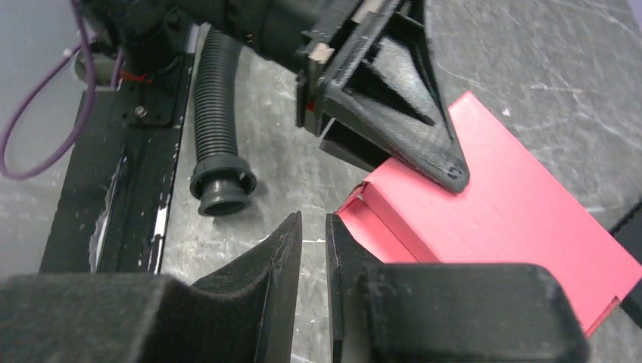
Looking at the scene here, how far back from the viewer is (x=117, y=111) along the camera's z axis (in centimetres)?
39.9

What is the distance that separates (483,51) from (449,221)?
434 mm

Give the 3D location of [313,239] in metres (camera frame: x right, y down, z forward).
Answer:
(-0.015, 0.068, 0.374)

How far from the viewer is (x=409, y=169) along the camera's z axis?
166 millimetres

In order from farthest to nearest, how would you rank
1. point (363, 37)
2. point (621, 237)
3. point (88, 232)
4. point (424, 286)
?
point (621, 237) > point (88, 232) > point (363, 37) > point (424, 286)

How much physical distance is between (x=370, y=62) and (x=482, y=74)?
0.384 metres

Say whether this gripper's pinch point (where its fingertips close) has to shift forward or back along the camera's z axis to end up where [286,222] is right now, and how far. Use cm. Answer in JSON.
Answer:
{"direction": "back", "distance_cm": 2.2}

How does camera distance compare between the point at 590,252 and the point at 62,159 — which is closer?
the point at 590,252

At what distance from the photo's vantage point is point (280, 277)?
3.23 inches

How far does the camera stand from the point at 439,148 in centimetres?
16.3

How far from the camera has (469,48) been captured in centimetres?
49.4

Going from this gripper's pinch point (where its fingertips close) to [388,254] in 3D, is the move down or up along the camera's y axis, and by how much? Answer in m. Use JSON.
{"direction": "down", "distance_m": 0.022}

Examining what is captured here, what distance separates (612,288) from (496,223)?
64 mm

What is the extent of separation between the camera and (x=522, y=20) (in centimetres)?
52.5

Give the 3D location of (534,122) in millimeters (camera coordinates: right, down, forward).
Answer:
(291, -81, 456)

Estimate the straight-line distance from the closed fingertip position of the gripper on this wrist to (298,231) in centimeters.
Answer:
1.8

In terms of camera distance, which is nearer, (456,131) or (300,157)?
(456,131)

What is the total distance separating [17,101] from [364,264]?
515mm

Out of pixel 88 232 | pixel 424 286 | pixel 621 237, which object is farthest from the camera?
pixel 621 237

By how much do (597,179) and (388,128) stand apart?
427 mm

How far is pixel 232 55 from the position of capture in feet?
1.362

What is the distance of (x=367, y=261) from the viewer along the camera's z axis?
8.8cm

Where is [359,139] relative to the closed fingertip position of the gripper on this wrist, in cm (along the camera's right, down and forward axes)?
(2.4, -4.2, 4.1)

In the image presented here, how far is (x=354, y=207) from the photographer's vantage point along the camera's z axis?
182 mm

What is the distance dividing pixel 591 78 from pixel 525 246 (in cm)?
48.7

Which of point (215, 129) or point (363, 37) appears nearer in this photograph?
point (363, 37)

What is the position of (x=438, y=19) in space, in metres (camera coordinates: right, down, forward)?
(0.175, -0.251, 0.510)
